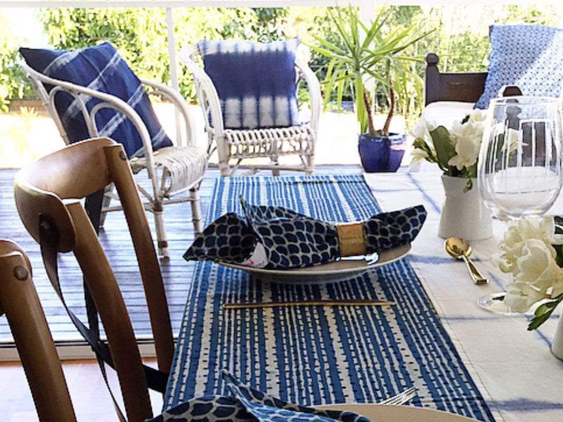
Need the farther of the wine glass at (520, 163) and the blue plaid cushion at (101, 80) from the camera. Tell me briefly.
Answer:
The blue plaid cushion is further.
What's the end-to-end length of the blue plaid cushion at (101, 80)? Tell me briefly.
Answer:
Looks like 0.52 m.
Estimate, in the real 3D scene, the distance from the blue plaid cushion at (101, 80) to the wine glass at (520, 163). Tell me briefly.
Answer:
Looks like 2.91 m.
